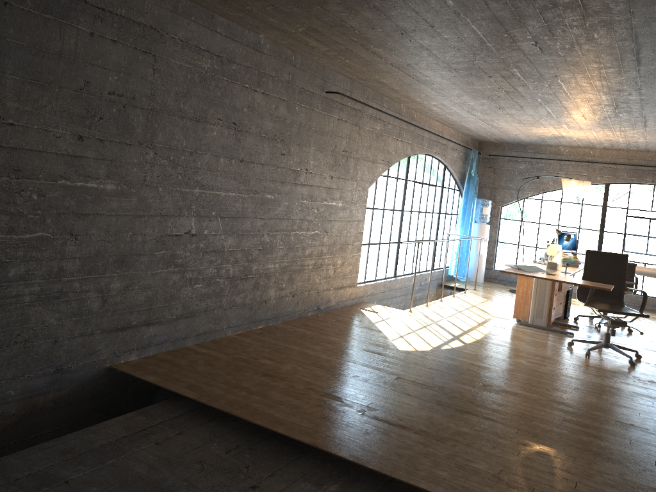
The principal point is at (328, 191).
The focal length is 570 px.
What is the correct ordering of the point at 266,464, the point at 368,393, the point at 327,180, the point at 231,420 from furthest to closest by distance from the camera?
the point at 327,180 > the point at 368,393 > the point at 231,420 > the point at 266,464

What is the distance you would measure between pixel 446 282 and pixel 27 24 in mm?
7820

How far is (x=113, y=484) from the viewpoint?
2470mm

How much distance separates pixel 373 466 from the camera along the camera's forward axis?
275 cm

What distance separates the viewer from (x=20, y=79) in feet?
9.85

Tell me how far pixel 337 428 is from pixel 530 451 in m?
1.07

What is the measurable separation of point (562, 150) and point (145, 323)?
802 cm

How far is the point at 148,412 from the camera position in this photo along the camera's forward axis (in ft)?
10.6

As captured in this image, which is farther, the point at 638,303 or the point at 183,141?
the point at 638,303

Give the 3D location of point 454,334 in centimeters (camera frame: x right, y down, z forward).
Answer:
(128, 146, 574)

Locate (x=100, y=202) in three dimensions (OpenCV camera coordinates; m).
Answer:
(-1.41, 0.07, 3.51)

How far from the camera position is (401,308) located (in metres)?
8.01

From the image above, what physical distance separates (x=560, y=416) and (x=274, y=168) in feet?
9.64

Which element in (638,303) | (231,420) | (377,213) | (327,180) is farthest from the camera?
(377,213)

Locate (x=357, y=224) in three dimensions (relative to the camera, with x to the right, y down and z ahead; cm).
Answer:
(34, 39, 654)

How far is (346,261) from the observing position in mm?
6405

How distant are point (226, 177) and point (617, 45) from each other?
2985 mm

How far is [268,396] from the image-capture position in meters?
3.48

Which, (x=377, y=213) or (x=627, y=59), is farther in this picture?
(x=377, y=213)

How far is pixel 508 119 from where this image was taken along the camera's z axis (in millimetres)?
7486

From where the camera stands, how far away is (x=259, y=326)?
5.10 m

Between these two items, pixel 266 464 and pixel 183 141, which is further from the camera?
pixel 183 141

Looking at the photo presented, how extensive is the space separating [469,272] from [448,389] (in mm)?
6287
